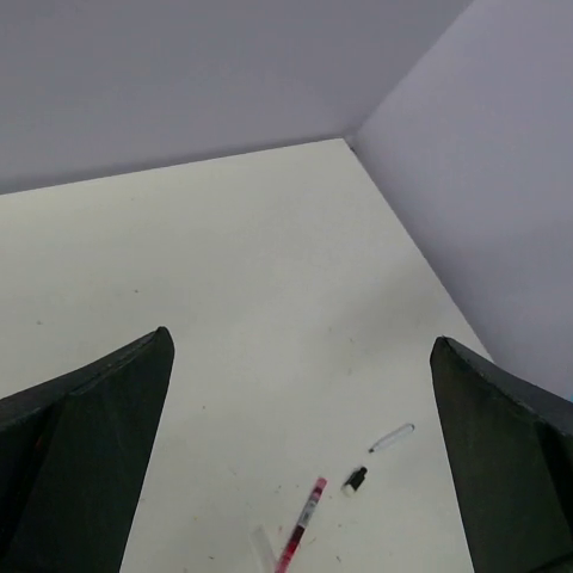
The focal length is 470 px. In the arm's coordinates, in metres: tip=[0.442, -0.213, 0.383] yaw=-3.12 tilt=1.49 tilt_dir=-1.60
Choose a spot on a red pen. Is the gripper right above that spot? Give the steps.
Red pen: at (302, 525)
Spot straight below the gripper: (92, 503)
Error right in the image ≈ 0.214 m
Error up in the image ≈ -0.001 m
Image right, in the arm's axes = (cos(yaw), sin(yaw)) = (cos(-3.12), sin(-3.12)) = (-1.000, -0.022)
Image up, in the arm's axes = (-sin(yaw), cos(yaw)) = (0.022, -1.000)
Move = error right * image right + error up * image up = 0.214 * (-1.000, -0.022) + (-0.001) * (0.022, -1.000) = (-0.214, -0.004) m
New position = tip + move = (0.442, -0.213) + (-0.214, -0.004) = (0.228, -0.217) m
Length of the move = sqrt((-0.214)^2 + (-0.004)^2) = 0.214 m
Lined up (within 0.02 m)? 0.214 >= 0.02, so no
